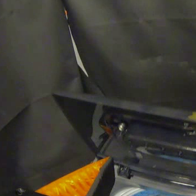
Point column 81, row 39 has a depth from the camera of 66.0 centimetres.
Between point column 104, row 86 and point column 170, row 20, the one lying at greater depth is point column 104, row 86.
Out of point column 140, row 29 and point column 51, row 138, the one further from the camera is point column 51, row 138.
Point column 31, row 54 sits 57.3 centimetres from the camera.
The camera sees point column 26, row 130 at a depth of 65.9 centimetres.
